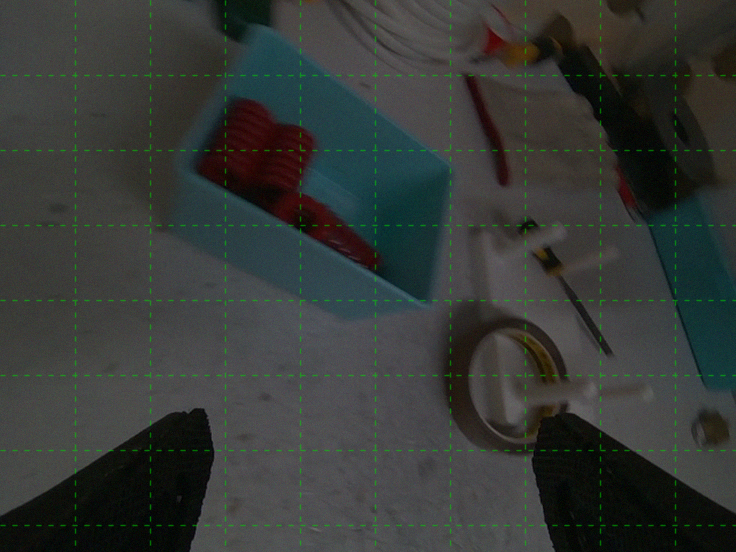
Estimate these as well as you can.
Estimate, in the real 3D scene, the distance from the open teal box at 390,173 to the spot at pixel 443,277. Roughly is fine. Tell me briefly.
It's about 0.10 m.
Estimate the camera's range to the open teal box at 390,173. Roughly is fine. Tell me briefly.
The camera is 0.30 m from the open teal box at 390,173.
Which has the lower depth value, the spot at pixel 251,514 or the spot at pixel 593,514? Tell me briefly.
It's the spot at pixel 593,514.
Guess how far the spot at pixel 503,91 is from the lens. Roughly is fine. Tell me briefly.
The spot at pixel 503,91 sits about 0.48 m away.
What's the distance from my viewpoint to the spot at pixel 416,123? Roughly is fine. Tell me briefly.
About 0.40 m.
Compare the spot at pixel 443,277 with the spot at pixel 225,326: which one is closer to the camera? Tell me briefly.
The spot at pixel 225,326 is the nearer one.
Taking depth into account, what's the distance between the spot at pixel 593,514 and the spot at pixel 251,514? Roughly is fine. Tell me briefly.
Around 0.20 m, point to point.
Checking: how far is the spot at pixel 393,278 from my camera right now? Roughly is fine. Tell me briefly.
The camera is 0.28 m from the spot at pixel 393,278.
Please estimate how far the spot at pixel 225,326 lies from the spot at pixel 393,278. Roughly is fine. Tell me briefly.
About 0.10 m.
